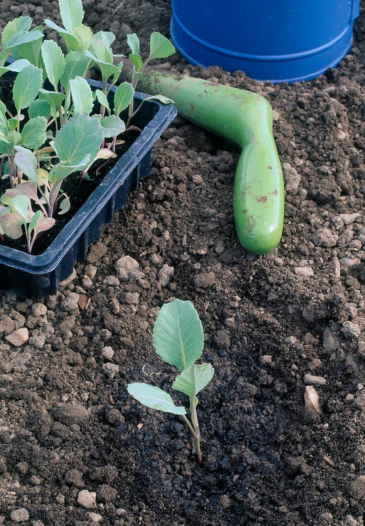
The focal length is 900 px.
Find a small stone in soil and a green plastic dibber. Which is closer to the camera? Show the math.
Small stone in soil: at (70, 413), depth: about 66.4 cm
Green plastic dibber: at (244, 132), depth: about 80.4 cm
Comparison: 66.4 < 80.4
Closer: small stone in soil
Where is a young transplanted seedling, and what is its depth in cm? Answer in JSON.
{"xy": [182, 356], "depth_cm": 62.0}
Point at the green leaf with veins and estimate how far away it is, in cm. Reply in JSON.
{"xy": [178, 334], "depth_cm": 61.2}
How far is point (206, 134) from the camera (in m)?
0.86
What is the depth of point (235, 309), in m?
0.73
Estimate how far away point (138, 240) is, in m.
0.78
